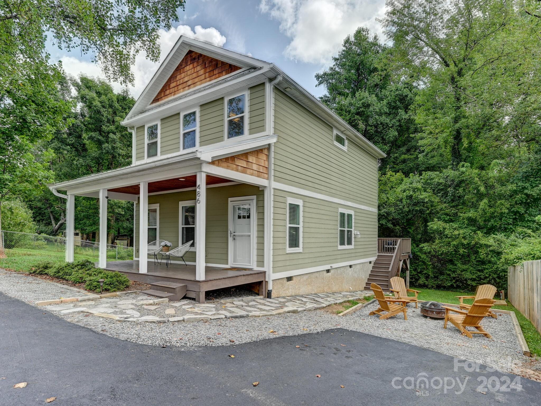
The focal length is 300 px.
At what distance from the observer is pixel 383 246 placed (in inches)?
635

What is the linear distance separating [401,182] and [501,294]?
8497mm

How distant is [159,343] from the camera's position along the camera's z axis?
4.18 metres

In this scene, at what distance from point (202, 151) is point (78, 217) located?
23986 mm

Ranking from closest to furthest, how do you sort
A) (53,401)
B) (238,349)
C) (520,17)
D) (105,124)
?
(53,401) < (238,349) < (520,17) < (105,124)

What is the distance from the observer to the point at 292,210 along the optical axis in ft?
29.7

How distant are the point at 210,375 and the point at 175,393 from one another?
50cm

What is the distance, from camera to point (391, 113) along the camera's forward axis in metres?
22.6

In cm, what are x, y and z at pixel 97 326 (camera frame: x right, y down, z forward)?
(-270, 193, 467)

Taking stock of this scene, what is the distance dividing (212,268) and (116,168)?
1964 centimetres

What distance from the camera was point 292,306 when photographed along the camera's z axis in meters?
7.14

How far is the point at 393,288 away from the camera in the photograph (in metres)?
8.78

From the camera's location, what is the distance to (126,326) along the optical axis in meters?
4.73

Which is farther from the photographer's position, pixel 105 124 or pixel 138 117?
pixel 105 124

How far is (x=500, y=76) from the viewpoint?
14.6 meters

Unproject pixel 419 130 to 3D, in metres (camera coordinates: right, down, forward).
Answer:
(11.16, -5.47, 22.41)

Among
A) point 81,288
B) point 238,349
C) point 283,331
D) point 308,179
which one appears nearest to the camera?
point 238,349

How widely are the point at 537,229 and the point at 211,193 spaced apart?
14.9 metres

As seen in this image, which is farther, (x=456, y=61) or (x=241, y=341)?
(x=456, y=61)

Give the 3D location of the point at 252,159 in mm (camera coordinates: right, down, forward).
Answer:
(-443, -1089, 7520)

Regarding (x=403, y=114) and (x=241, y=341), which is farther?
(x=403, y=114)

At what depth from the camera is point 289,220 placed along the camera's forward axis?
8867mm

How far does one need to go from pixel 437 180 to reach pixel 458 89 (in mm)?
5610
